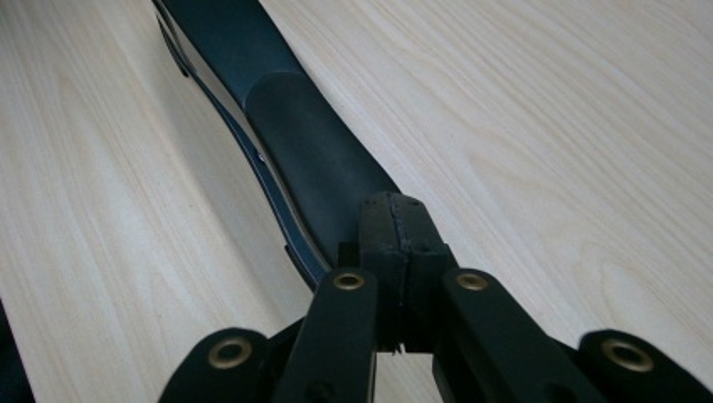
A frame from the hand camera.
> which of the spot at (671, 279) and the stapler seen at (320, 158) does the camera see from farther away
spot at (671, 279)
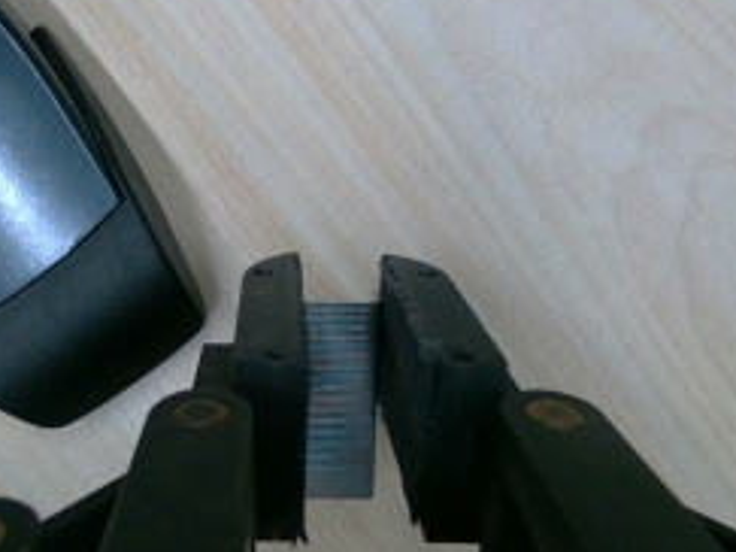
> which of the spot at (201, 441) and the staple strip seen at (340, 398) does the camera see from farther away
staple strip seen at (340, 398)
